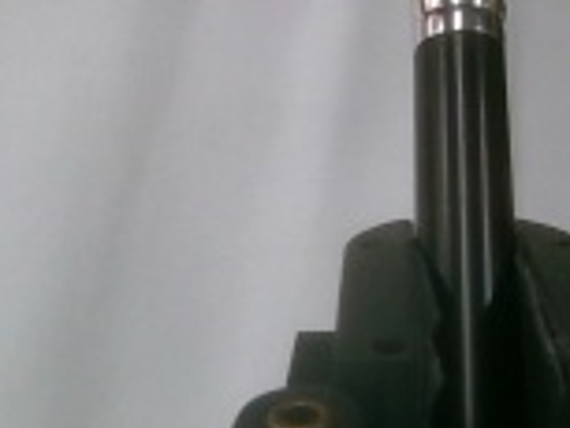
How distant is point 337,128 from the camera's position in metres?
0.220

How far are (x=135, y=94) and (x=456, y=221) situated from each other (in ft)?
0.505

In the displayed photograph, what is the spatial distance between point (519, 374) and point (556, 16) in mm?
191

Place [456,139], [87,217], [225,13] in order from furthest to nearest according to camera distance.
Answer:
1. [225,13]
2. [87,217]
3. [456,139]

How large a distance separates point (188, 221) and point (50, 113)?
4.9cm

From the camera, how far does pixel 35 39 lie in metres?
0.232

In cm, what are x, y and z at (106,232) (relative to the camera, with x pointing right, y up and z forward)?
(-4.2, -0.5, 20.1)

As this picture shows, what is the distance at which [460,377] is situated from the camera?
0.082 metres

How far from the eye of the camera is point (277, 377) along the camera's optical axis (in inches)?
7.18

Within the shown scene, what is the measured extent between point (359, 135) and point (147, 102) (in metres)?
0.057

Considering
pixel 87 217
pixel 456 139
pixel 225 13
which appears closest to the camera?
pixel 456 139

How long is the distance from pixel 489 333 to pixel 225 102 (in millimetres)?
152

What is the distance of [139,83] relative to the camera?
0.225 metres

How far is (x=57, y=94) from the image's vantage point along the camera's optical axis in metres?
0.222

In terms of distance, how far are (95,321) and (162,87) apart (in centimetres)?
7.0

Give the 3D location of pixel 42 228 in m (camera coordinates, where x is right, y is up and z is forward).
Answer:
(-0.057, -0.004, 0.201)

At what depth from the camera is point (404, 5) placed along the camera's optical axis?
0.246 metres

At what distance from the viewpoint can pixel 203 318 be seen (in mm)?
190

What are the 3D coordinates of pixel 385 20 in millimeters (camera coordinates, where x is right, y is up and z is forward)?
(31, 58, 241)

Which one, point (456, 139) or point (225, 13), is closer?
point (456, 139)

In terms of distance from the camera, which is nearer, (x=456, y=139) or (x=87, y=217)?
(x=456, y=139)

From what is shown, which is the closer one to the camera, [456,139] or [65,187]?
[456,139]

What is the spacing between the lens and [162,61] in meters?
0.230
